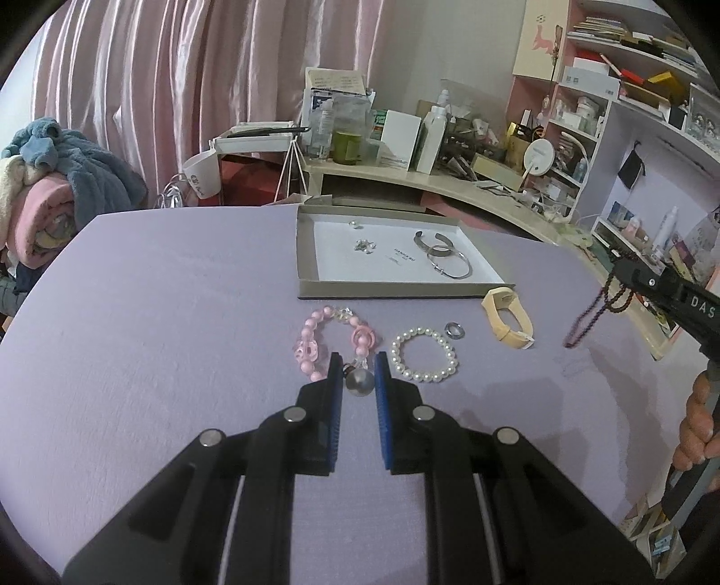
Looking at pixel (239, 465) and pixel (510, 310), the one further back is pixel (510, 310).
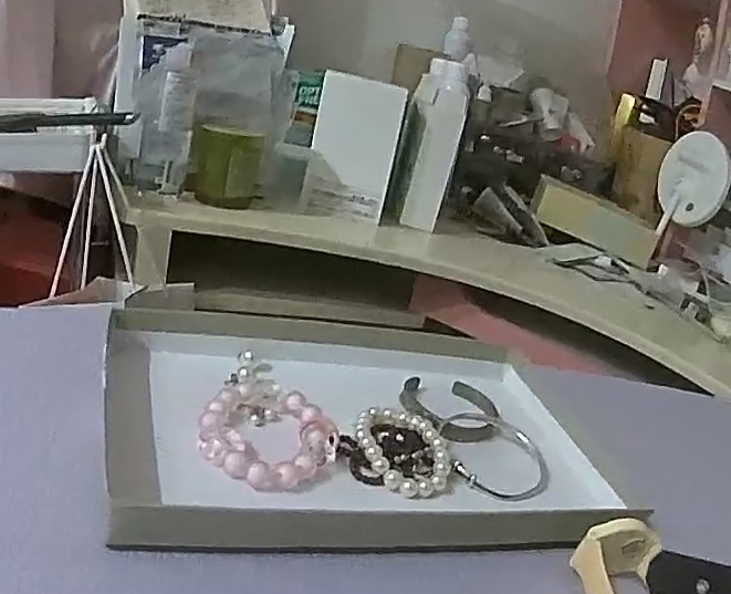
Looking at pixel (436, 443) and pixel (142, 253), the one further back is pixel (142, 253).
